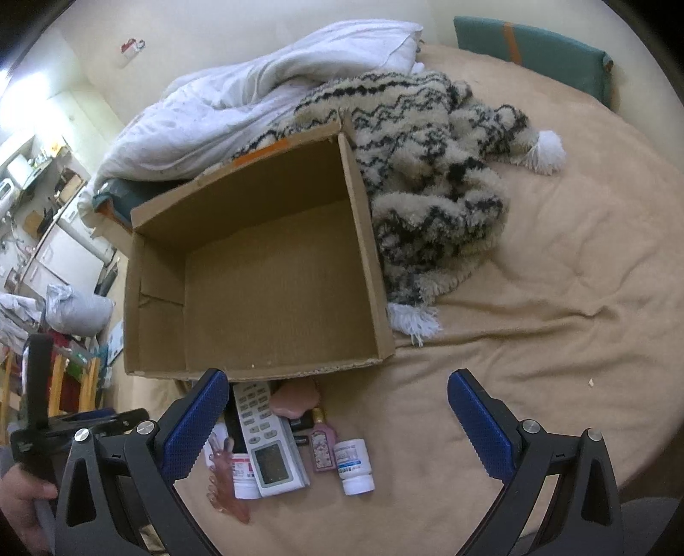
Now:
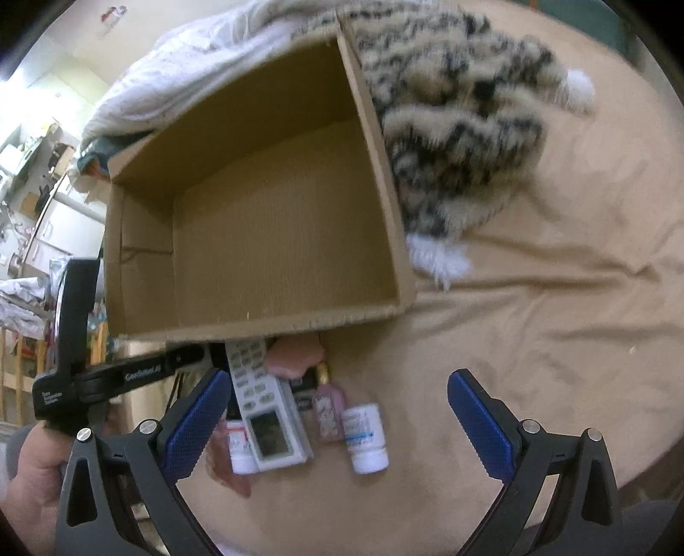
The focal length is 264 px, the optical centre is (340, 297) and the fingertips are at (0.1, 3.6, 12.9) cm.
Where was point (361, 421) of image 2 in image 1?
[350, 451]
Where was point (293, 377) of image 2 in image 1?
[293, 416]
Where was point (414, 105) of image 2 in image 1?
[398, 192]
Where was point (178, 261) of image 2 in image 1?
[188, 312]
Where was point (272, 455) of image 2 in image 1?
[274, 482]
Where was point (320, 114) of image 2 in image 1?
[320, 196]
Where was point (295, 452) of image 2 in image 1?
[294, 478]
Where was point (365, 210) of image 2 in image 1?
[355, 281]
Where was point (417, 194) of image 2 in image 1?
[398, 268]
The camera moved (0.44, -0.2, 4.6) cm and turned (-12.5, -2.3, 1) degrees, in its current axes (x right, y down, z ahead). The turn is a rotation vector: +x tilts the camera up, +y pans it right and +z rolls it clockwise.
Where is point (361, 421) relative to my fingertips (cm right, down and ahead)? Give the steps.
Match in image 1: (350, 451)
Lens distortion: too large to triangulate
Depth by eye ≈ 16.1 cm
Right of the camera ≈ 1.4 cm
Down from the camera ≈ 8.2 cm
Offset = (right, down, depth) - fingertips = (1.4, 8.2, 16.1) - (0.1, 3.6, 12.9) = (1.3, 4.6, 3.2) cm
Would the fingertips close on that exact spot? no
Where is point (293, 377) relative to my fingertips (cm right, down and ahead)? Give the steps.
Match in image 1: (293, 416)
Lens distortion: too large to triangulate
Depth by eye ≈ 18.9 cm
Right of the camera ≈ -3.5 cm
Down from the camera ≈ 6.0 cm
Offset = (right, down, depth) - fingertips = (-3.5, 6.0, 18.9) - (0.1, 3.6, 12.9) = (-3.6, 2.4, 6.0) cm
Would the fingertips close on that exact spot? no
